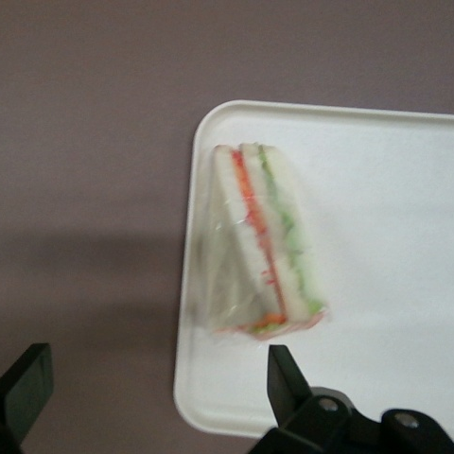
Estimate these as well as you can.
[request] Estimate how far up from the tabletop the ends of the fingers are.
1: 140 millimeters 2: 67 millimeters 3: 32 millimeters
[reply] 1
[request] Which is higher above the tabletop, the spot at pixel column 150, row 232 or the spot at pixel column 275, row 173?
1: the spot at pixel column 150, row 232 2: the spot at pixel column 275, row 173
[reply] 2
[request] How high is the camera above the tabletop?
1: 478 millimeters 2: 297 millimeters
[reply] 2
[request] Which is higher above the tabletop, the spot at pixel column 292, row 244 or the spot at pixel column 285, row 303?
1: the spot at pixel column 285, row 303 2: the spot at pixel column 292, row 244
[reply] 1
